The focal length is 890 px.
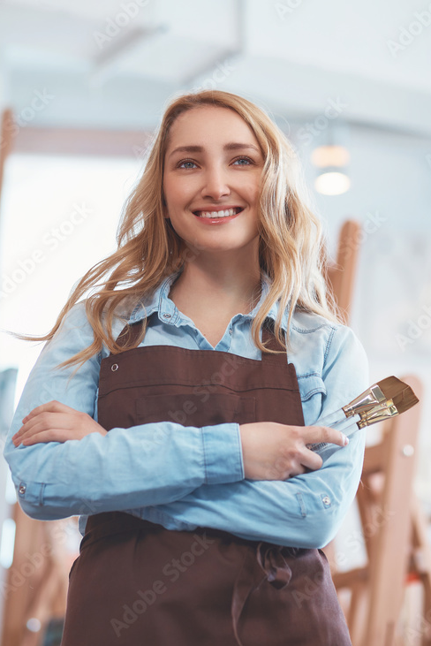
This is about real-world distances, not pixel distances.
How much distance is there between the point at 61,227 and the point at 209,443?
3936 millimetres

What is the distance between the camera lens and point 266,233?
5.15 ft

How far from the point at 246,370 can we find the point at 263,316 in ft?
0.35

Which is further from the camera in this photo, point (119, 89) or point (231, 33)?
point (119, 89)

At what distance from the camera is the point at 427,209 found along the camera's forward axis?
5.96m

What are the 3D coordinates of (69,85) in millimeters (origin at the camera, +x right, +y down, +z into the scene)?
(-892, -1450, 5384)

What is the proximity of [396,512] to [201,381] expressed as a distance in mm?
1271

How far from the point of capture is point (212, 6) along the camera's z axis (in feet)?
13.6

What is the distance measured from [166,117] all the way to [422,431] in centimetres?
443

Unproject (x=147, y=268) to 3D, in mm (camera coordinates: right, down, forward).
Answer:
(-124, -99, 1609)

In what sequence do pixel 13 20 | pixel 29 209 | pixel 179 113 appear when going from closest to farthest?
pixel 179 113 → pixel 13 20 → pixel 29 209

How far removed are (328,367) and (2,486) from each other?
2.13 meters

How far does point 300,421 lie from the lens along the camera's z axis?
1.41 metres

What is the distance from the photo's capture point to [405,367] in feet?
18.9

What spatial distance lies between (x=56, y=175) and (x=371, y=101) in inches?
75.3

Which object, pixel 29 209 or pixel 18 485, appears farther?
pixel 29 209

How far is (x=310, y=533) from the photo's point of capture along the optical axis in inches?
51.9

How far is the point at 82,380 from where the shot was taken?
147 cm

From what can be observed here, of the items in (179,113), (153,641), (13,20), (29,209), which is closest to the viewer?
(153,641)

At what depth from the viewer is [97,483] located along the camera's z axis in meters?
1.29

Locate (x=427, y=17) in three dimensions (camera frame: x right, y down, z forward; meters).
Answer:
(1.11, -1.60, 4.58)

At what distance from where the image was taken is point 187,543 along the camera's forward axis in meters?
1.32

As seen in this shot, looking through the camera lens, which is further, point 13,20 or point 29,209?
point 29,209
